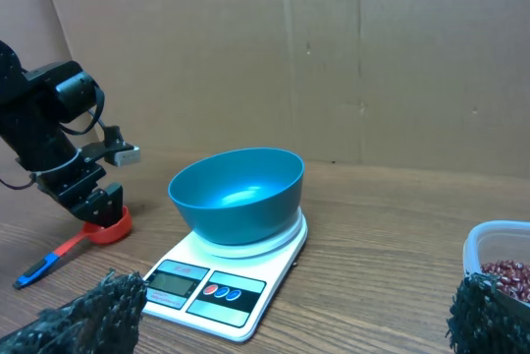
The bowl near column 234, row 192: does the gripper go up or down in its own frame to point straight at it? Down.
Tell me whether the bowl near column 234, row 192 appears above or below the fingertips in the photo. Above.
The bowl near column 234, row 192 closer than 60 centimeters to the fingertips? Yes.
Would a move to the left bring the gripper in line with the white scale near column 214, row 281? Yes.
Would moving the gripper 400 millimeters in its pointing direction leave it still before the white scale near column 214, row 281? No.
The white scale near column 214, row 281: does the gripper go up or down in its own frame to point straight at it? Down.
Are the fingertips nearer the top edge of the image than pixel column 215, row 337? Yes.
